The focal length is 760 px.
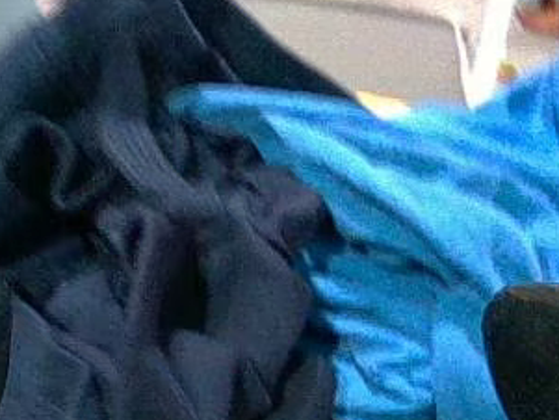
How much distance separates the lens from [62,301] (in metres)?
0.18

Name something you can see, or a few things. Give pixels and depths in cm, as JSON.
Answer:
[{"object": "navy garment", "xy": [145, 368], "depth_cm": 14.4}]

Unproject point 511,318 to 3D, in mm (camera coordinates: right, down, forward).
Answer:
(30, 14, 101)

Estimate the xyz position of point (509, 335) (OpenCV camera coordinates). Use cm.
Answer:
(3.0, 1.7, 10.1)

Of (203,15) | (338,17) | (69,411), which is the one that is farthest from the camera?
(338,17)

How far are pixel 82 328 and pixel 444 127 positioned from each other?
0.12 m

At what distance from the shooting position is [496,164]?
219 mm

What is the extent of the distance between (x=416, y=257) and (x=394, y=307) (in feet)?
0.05

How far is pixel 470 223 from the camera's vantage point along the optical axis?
0.638ft

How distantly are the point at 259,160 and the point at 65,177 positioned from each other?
0.06 m

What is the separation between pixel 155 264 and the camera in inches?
6.33

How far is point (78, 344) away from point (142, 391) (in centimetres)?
3.2

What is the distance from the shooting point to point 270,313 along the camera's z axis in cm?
17.2

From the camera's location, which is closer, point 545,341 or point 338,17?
point 545,341

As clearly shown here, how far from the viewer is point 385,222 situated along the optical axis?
20.1 centimetres

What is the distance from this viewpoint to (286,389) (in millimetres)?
181

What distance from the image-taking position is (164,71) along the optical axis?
214 millimetres

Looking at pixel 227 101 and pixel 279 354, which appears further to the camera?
pixel 227 101
